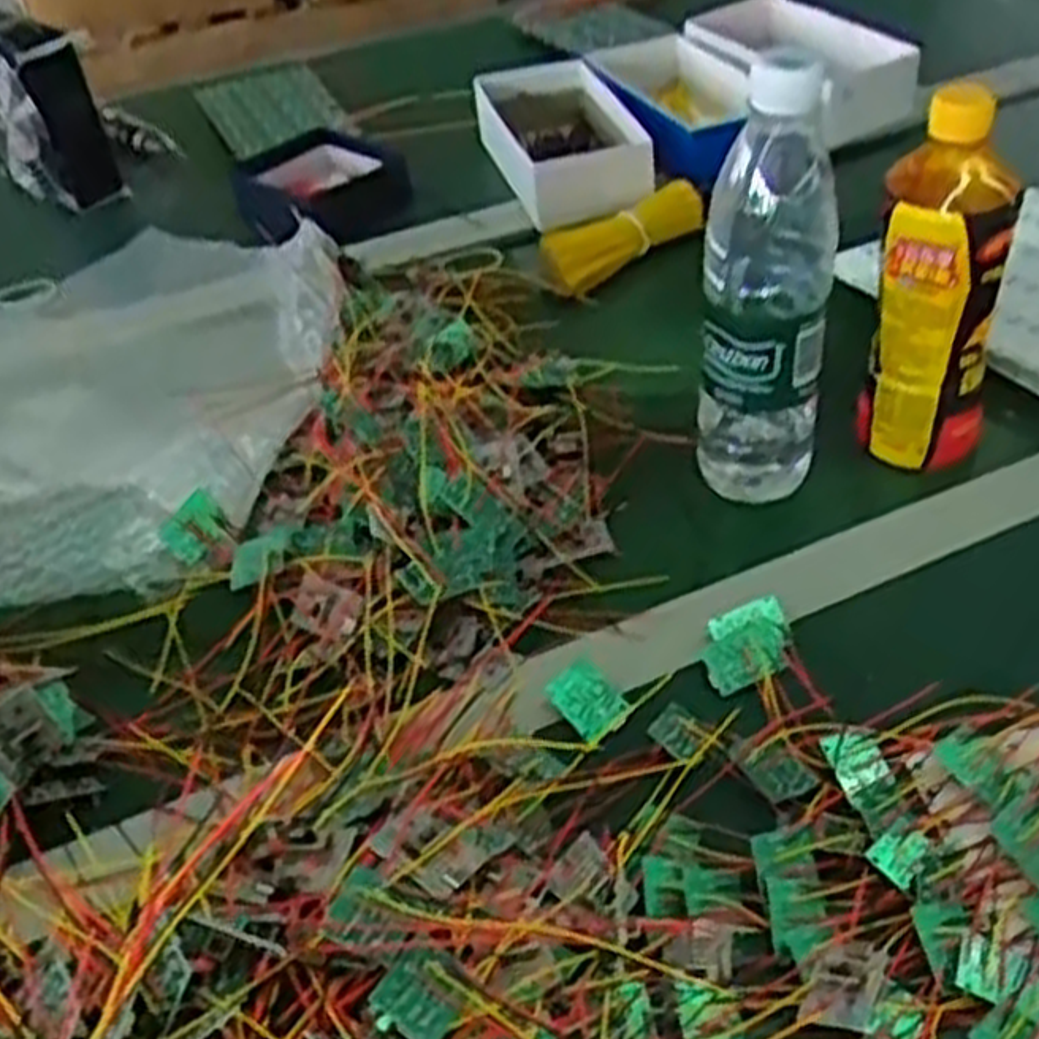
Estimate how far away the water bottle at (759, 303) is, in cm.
61.6
